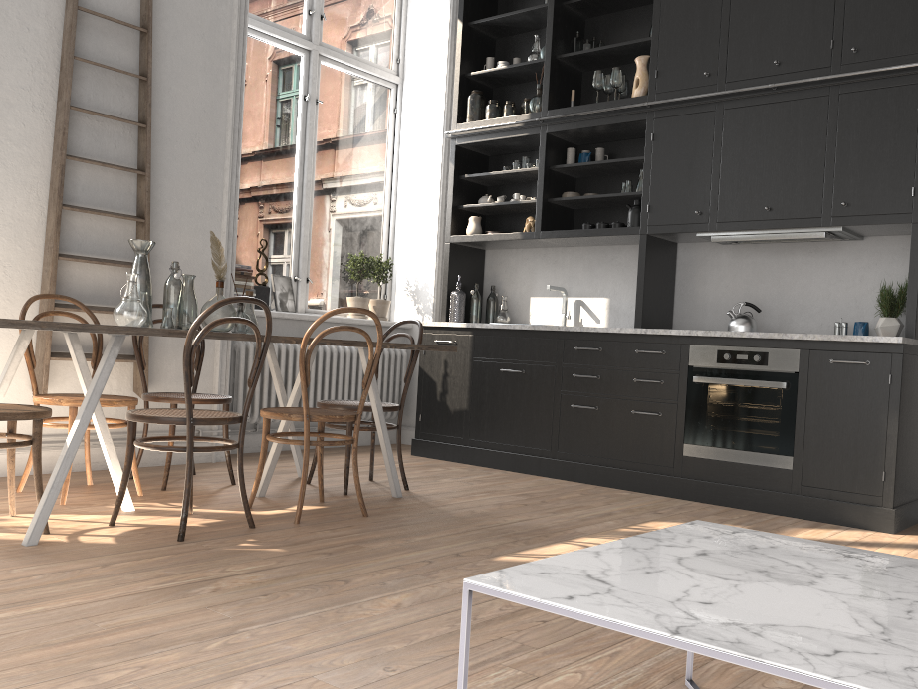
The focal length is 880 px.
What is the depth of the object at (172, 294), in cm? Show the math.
Endpoints: (175, 261), (169, 328)
Physical size: about 30.0 cm
Size in pixels = sqrt((175 - 169)^2 + (328 - 261)^2) = 67 px
Depth = focal length * physical size / size in pixels = 880 * 30.0 / 67 = 394.0 cm
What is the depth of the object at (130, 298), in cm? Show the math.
Endpoints: (129, 272), (131, 326)
Physical size: about 22.0 cm
Size in pixels = sqrt((131 - 129)^2 + (326 - 272)^2) = 54 px
Depth = focal length * physical size / size in pixels = 880 * 22.0 / 54 = 358.5 cm
